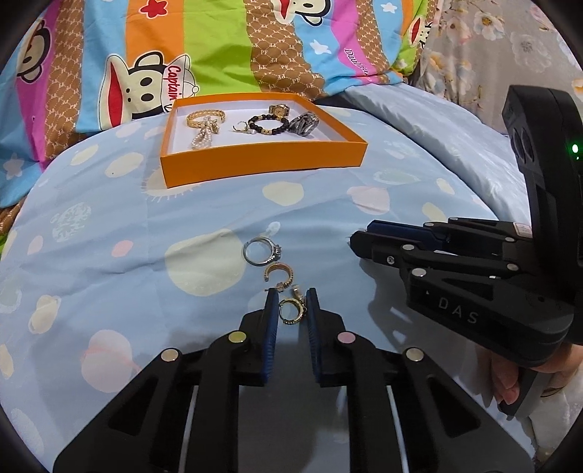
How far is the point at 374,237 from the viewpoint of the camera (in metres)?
0.137

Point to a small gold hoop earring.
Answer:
[290, 311]

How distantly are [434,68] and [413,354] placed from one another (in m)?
1.310

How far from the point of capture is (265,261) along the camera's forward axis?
0.141 metres

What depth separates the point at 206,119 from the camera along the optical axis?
0.274 m

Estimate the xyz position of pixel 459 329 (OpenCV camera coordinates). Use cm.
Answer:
(6.8, 3.8, 6.6)

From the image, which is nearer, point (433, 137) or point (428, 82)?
point (433, 137)

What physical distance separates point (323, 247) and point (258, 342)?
9.1 centimetres

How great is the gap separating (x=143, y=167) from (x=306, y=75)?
0.394 meters

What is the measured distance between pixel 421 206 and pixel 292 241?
15.2cm

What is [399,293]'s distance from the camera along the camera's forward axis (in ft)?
0.451

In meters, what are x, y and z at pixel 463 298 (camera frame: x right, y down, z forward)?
(0.066, 0.024, 0.064)

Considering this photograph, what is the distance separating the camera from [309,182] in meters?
0.203

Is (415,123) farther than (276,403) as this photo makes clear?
Yes

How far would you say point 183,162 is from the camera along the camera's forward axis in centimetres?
16.0

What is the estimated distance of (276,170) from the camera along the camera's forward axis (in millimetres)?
204

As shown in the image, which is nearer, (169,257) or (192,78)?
(169,257)

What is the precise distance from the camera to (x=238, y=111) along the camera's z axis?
0.310 metres
